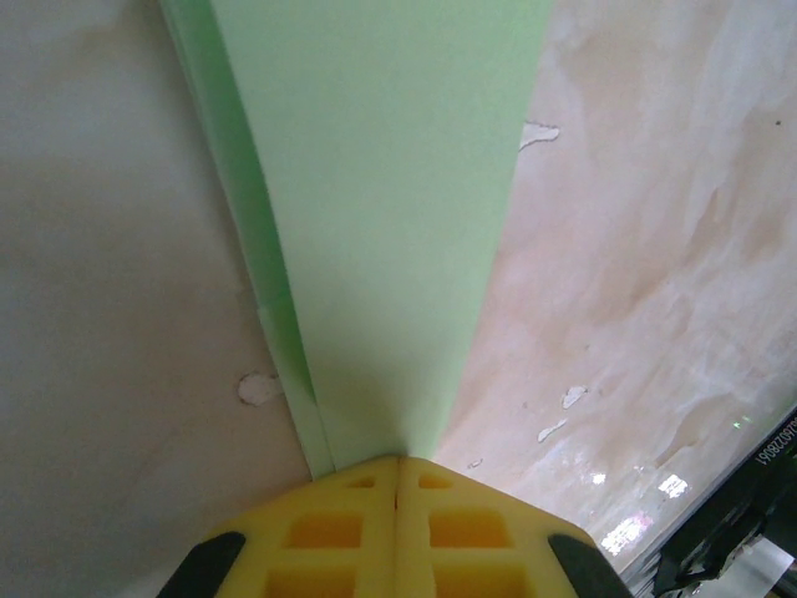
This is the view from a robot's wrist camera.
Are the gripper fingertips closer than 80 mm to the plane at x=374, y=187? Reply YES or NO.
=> YES
